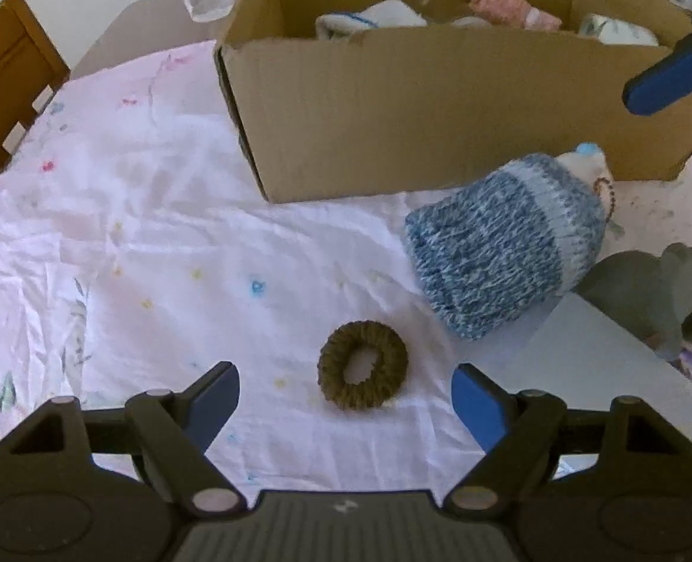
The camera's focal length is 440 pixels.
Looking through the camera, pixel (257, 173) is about two hundred thirty-eight millimetres away.
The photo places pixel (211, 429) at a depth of one hundred twenty-two millimetres.
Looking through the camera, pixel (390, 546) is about forty-eight millimetres away.
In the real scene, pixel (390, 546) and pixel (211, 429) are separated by eighty-seven millimetres, point to point.
